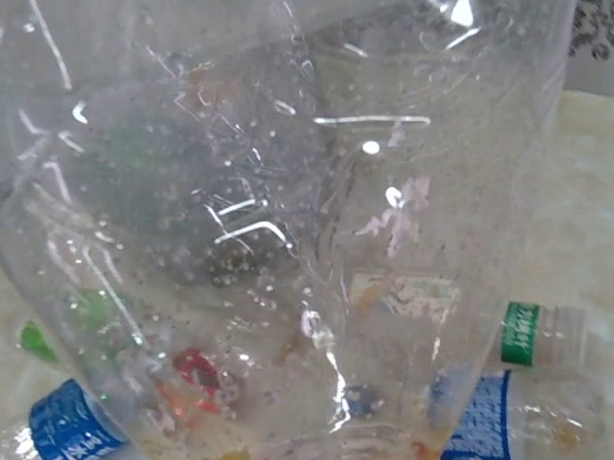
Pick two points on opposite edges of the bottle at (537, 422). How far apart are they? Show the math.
Real span: about 7.1 cm
Edges: (465, 411), (603, 432)
Apparent span = sqrt((603 - 465)^2 + (432 - 411)^2) = 140 px
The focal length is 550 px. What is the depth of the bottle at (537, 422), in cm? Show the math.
Distance = focal length * real span / apparent span = 550 * 7.1 / 140 = 27.9 cm
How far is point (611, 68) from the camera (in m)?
0.440
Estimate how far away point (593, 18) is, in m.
0.415
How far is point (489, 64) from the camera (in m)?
0.254
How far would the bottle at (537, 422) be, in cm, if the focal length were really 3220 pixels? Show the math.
Distance = focal length * real span / apparent span = 3220 * 7.1 / 140 = 163.3 cm
